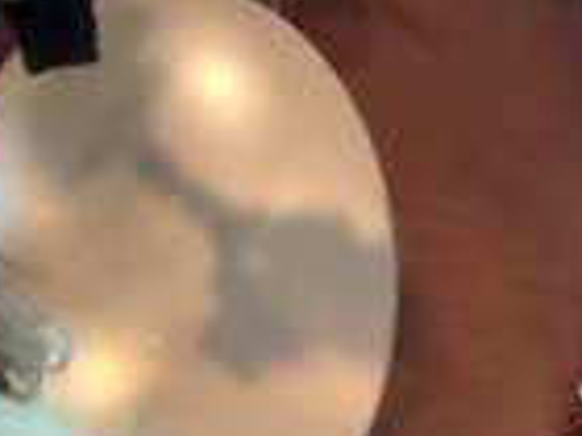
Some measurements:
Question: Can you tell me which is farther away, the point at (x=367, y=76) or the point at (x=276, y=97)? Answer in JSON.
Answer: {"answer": "point at (x=367, y=76)"}

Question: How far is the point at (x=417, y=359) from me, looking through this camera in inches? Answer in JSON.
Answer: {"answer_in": 40.0}

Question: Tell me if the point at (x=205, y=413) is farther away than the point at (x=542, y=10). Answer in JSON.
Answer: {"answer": false}

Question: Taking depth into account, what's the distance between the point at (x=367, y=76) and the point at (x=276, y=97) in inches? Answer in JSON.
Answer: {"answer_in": 40.2}

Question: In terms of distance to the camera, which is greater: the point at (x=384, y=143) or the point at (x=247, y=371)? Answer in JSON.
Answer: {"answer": "point at (x=384, y=143)"}

